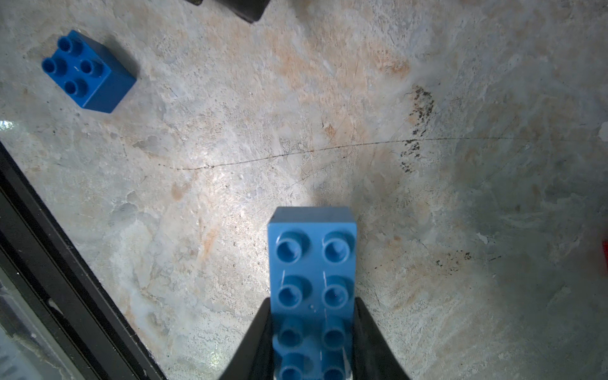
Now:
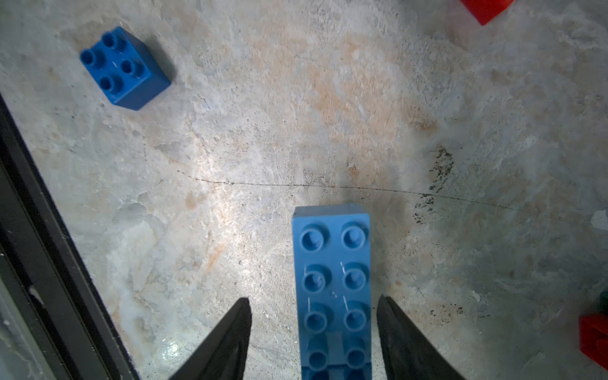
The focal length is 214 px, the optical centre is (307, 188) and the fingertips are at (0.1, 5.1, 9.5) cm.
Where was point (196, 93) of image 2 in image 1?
[161, 84]
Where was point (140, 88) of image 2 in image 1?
[104, 87]
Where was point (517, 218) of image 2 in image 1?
[514, 147]
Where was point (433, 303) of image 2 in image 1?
[437, 253]
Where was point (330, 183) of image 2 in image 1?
[309, 147]
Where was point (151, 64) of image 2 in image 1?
[112, 62]
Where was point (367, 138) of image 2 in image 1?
[338, 94]
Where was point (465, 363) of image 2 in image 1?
[483, 310]
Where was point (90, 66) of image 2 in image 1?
[52, 74]
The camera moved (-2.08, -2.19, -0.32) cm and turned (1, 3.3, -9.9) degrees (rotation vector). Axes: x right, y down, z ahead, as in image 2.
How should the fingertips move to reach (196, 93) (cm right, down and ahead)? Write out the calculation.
In image 1: (161, 84)
Lens distortion: small
With the camera's turn undone = (161, 84) rotated by (-1, -3.3, 9.9) degrees = (165, 59)
Shift in y = 59 − 93 = -34 px
Pixels from centre = 59 − 188 = -129 px
Depth = (focal length × move down − pixels from centre × move ahead) / shift = (214 × (-2.19) − (-129) × (-0.32)) / (-34) = (-468.66 − 41.28) / (-34) = -509.94 / (-34) = 15.0 cm
Right of the camera ≈ -7.8 cm
Down from the camera ≈ -6.2 cm
Offset = (right, down, depth) − fingertips = (-7.8, -6.2, 15.0) − (0.1, 5.1, 9.5) = (-7.9, -11.3, 5.5) cm
Would closing now pinch that exact spot? no
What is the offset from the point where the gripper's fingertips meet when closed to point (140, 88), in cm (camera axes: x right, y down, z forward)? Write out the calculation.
In image 1: (104, 87)
Lens distortion: small
With the camera's turn undone = (104, 87) rotated by (-1, -3.3, 9.9) degrees = (103, 50)
Shift in y = 50 − 88 = -38 px
Pixels from centre = 50 − 188 = -138 px
Depth = (focal length × move down − pixels from centre × move ahead) / shift = (214 × (-2.19) − (-138) × (-0.32)) / (-38) = (-468.66 − 44.16) / (-38) = -512.82 / (-38) = 13.5 cm
Right of the camera ≈ -10.6 cm
Down from the camera ≈ -5.9 cm
Offset = (right, down, depth) − fingertips = (-10.6, -5.9, 13.5) − (0.1, 5.1, 9.5) = (-10.7, -11.0, 4.0) cm
Would closing now pinch that exact spot? no
